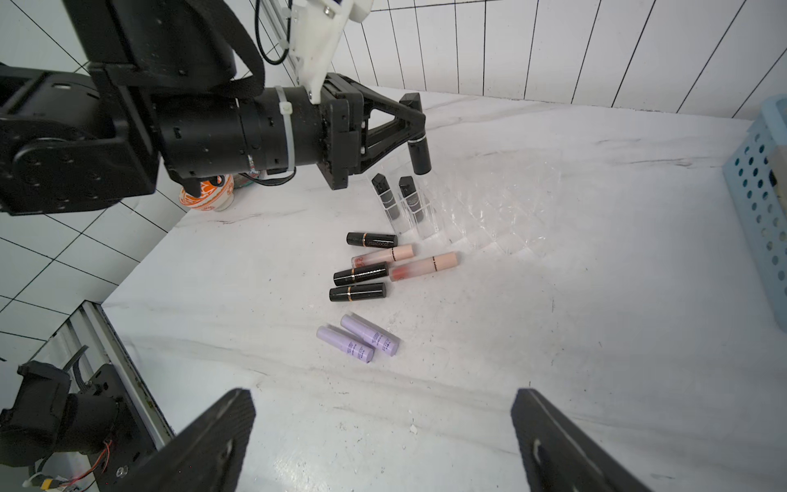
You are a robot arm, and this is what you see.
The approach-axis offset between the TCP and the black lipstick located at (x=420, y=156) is 228 mm.
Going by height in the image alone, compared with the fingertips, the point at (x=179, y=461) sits lower.
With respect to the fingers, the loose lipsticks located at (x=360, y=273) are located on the left.
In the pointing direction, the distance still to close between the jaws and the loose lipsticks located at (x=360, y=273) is 271 mm.
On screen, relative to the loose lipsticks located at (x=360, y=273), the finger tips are lower.
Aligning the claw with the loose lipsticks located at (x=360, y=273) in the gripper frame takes 34 mm left and 118 mm down.
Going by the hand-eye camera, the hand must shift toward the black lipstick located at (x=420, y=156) up.
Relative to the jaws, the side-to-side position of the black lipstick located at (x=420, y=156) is 36 mm right.
